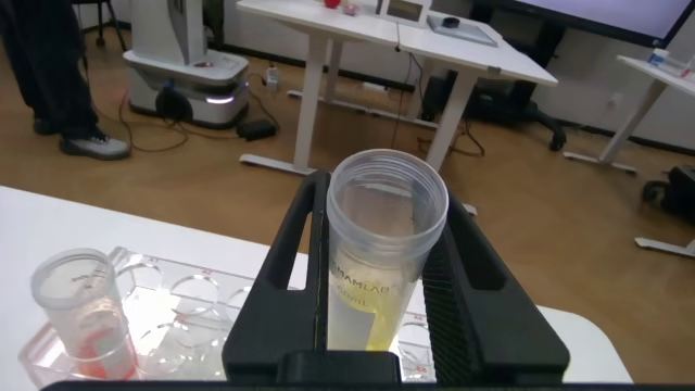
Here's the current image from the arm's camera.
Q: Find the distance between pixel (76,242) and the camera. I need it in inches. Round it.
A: 13 in
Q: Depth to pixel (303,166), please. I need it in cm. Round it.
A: 170 cm
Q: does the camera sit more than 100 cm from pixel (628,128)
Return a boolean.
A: True
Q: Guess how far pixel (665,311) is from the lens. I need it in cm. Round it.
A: 146 cm
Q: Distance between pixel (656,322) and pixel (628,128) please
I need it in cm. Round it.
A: 152 cm
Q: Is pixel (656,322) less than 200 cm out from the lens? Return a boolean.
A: True
